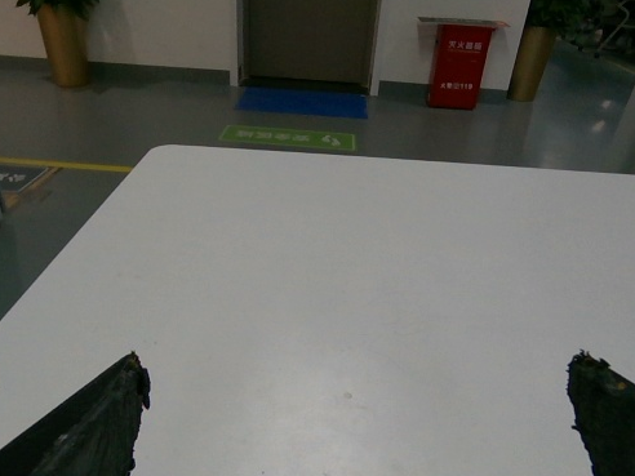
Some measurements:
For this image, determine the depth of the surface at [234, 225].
Its depth is about 53.5 cm.
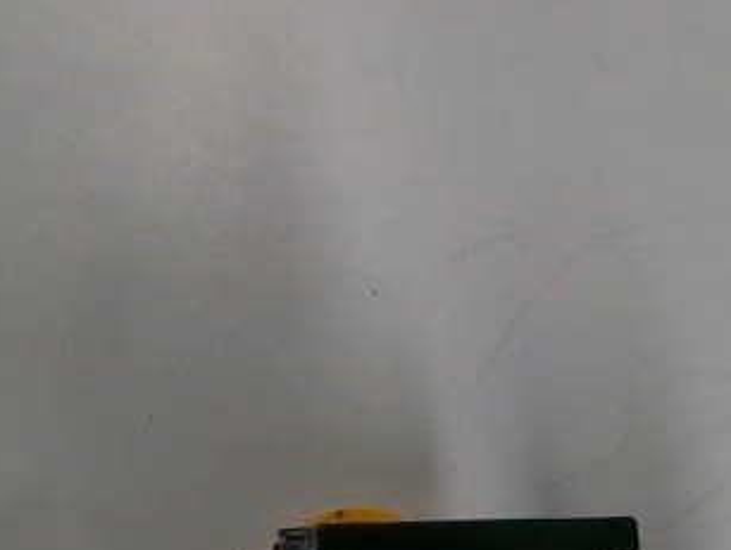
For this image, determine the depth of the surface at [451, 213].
Its depth is about 19.0 cm.
